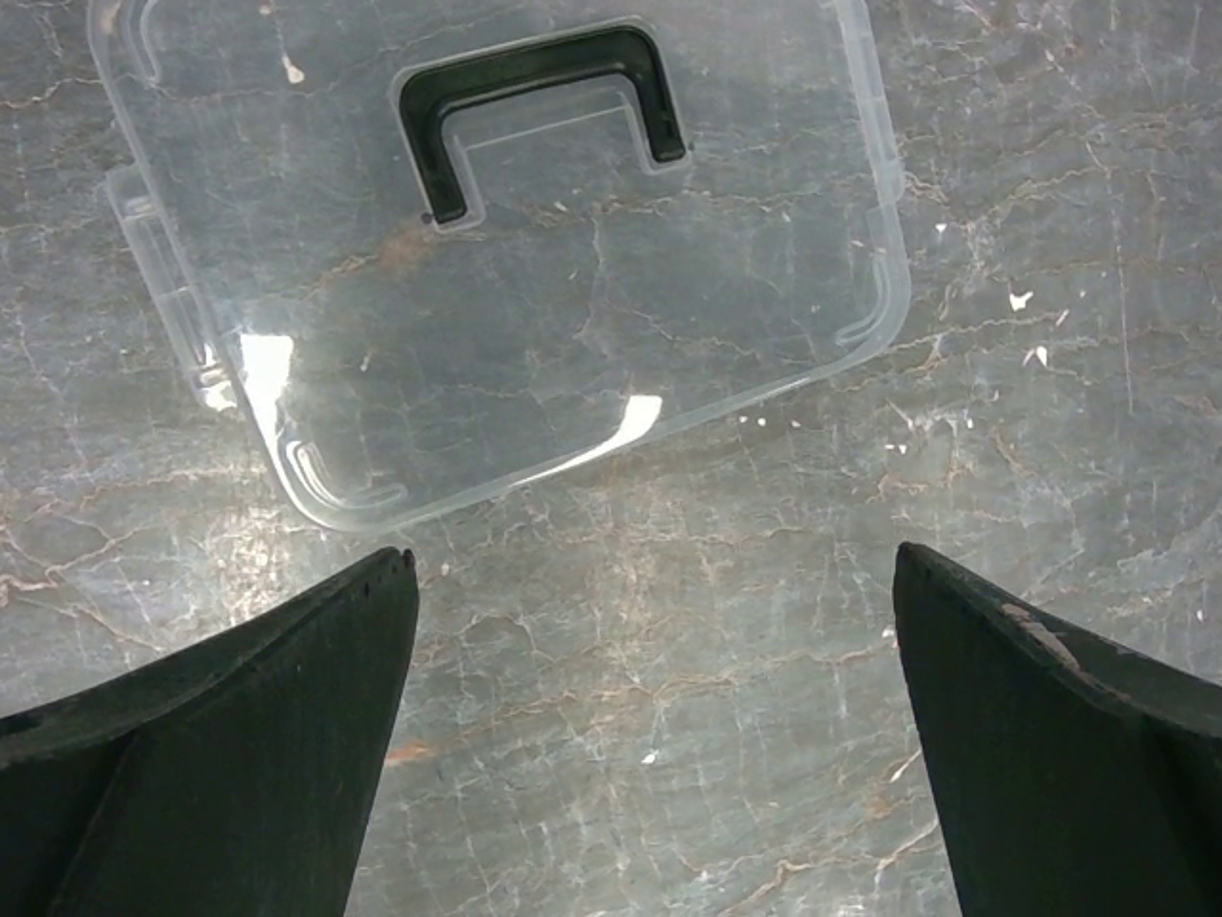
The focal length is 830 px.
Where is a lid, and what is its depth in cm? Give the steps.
Position in the image: (510, 220)
Edges: (140, 264), (905, 264)
Size in pixels = 905 - 140 = 765 px
Physical size ~ 25.1 cm
Depth = focal length * physical size / size in pixels = 830 * 25.1 / 765 = 27.2 cm
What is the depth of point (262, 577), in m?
0.259
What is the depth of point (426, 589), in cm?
27.5
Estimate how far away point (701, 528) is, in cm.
30.0
